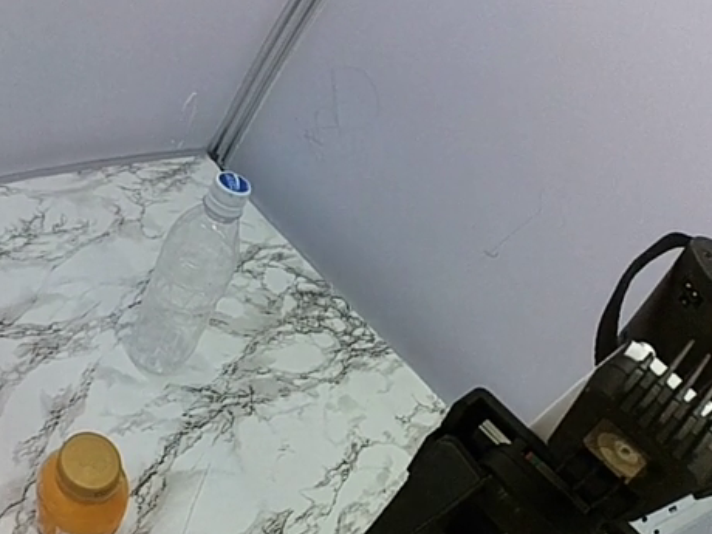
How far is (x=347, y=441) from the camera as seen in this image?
21.37 inches

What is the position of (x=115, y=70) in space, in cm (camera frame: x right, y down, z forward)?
(-30.3, -24.8, 58.2)

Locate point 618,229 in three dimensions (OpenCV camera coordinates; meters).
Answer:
(0.315, -0.049, 0.576)

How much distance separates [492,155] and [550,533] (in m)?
0.562

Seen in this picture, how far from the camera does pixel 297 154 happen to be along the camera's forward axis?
80.4cm

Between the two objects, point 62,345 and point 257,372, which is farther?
point 257,372

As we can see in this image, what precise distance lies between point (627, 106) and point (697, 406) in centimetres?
54.4

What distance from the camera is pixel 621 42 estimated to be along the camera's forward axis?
1.724 feet

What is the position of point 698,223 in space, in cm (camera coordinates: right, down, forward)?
(40.0, -5.7, 52.1)

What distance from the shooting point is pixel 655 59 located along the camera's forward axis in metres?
0.509

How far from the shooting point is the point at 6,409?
360 mm

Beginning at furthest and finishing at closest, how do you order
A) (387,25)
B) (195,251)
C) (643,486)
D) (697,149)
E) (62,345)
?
(387,25), (697,149), (62,345), (195,251), (643,486)

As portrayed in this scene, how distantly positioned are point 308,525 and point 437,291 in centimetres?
38.3

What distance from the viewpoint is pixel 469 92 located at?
0.641 m

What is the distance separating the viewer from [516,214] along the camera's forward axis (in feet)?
2.109

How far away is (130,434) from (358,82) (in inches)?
21.64

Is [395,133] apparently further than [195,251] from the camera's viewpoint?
Yes

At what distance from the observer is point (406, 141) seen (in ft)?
2.310

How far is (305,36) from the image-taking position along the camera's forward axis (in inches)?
29.65

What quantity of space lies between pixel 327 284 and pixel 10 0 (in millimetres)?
539

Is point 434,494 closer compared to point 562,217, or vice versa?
point 434,494

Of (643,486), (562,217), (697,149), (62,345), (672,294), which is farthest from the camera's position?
(562,217)

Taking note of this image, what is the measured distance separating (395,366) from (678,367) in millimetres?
522
